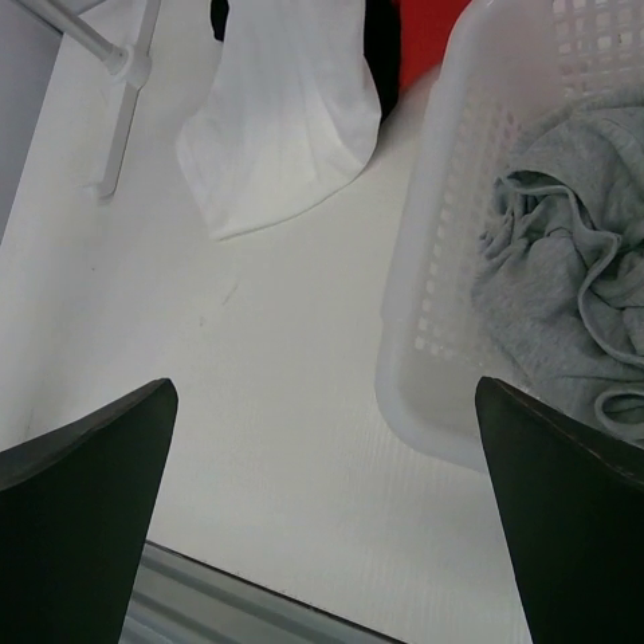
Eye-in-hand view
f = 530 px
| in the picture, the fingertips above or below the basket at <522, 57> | below |
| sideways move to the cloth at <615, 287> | right: 0.138 m |
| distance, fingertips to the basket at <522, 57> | 0.266 m |
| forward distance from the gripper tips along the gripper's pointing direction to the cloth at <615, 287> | 0.092 m |
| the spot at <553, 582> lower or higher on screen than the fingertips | lower |
